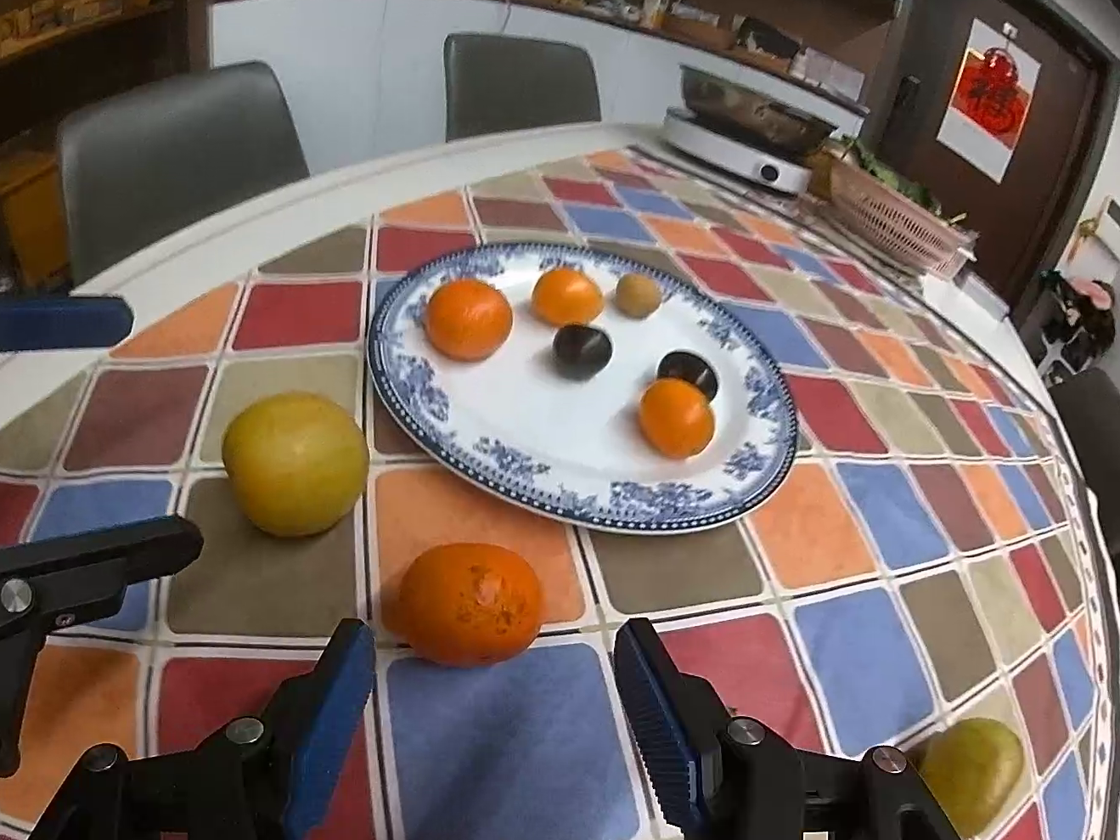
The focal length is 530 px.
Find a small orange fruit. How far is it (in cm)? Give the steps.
Location: (672, 412)
Endpoints: (648, 386), (702, 449)
Apparent size = sqrt((702 - 648)^2 + (449 - 386)^2) = 83 px
True size: about 3.5 cm
Distance = focal length * true size / apparent size = 530 * 3.5 / 83 = 22.3 cm
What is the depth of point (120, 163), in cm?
47.7
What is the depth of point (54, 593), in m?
0.07
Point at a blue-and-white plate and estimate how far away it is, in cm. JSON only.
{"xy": [560, 446], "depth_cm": 21.6}
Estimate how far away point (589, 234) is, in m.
0.37
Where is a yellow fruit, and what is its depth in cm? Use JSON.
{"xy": [295, 458], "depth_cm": 14.9}
